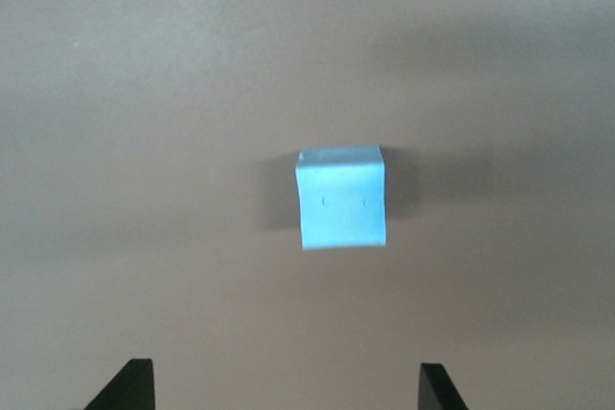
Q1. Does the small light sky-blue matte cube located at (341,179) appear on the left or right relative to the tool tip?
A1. Right

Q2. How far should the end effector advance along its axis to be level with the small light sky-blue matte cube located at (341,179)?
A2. About 14.7 cm

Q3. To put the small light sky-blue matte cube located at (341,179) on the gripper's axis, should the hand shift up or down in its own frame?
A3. Up

